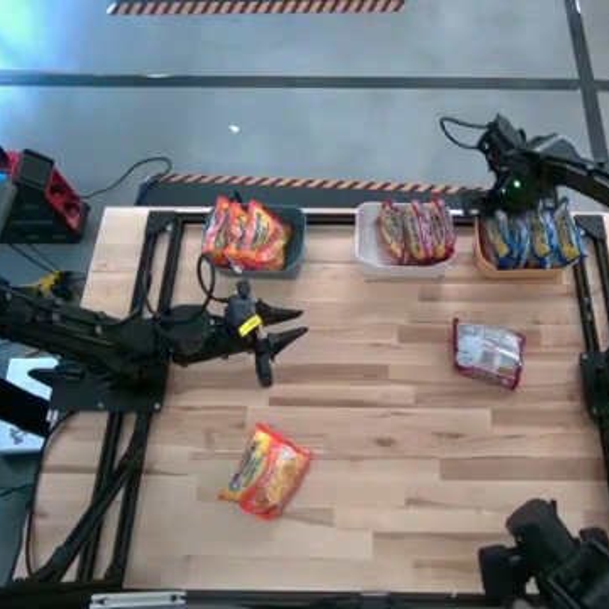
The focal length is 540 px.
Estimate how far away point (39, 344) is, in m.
0.80
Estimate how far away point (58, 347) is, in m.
0.82
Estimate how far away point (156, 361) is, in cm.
82.6
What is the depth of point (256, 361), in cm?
84.3
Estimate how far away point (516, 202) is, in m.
0.95
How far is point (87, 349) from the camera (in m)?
0.86
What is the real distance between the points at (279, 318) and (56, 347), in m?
0.34
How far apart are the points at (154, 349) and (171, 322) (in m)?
0.09
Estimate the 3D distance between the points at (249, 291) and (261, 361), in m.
0.13
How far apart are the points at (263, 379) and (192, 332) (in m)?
0.13
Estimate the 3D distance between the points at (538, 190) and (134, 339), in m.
0.68
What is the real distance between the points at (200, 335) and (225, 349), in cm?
8.1
